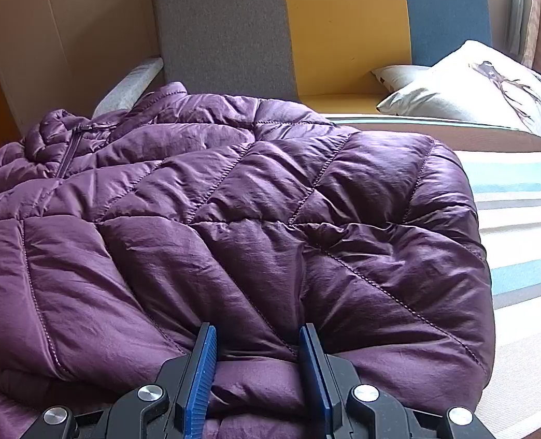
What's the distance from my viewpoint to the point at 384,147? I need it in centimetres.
Maybe 16.5 cm.
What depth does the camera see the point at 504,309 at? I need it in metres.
The point at 504,309 sits about 0.130 m away.
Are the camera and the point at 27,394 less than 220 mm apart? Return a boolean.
True
